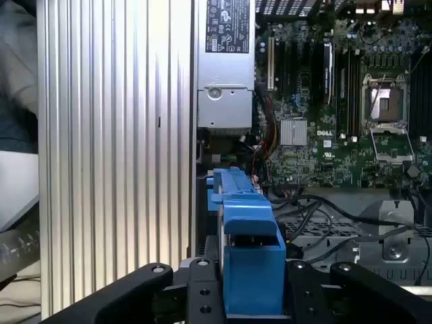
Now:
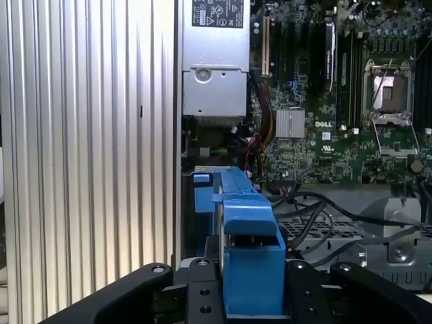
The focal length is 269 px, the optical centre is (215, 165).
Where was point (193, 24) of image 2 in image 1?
[206, 51]
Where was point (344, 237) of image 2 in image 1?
[342, 235]
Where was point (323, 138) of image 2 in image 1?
[324, 145]
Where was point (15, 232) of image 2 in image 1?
[47, 229]
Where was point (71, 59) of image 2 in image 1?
[99, 77]
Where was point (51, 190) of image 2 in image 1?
[79, 192]
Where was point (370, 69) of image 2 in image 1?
[367, 83]
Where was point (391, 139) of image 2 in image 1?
[389, 146]
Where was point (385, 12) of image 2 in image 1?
[380, 30]
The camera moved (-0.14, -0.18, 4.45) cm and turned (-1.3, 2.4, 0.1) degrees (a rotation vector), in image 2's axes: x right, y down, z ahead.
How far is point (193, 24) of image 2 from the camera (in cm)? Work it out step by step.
Match in image 1: (206, 51)
Lens distortion: small
With the camera's turn undone = (206, 51) rotated by (1.3, -2.4, -0.1) degrees = (194, 43)
Shift in y = 43 − 24 = 19 px
Pixels from centre = 43 − 165 = -122 px
Depth = (focal length × move down − pixels from centre × move ahead) ÷ shift = (269 × (-0.18) − (-122) × 4.45) ÷ 19 = (-48.42 − (-542.9)) ÷ 19 = 494.48 ÷ 19 = 26.0 cm
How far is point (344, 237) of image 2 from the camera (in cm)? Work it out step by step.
Match in image 1: (342, 235)
Lens distortion: small
With the camera's turn undone = (342, 235) rotated by (1.3, -2.4, -0.1) degrees = (328, 227)
Shift in x = 328 − 344 = -16 px
Pixels from centre = 328 − 215 = 113 px
Depth = (focal length × move right − pixels from centre × move ahead) ÷ shift = (269 × (-0.14) − 113 × 4.45) ÷ (-16) = (-37.66 − 502.85) ÷ (-16) = -540.51 ÷ (-16) = 33.8 cm
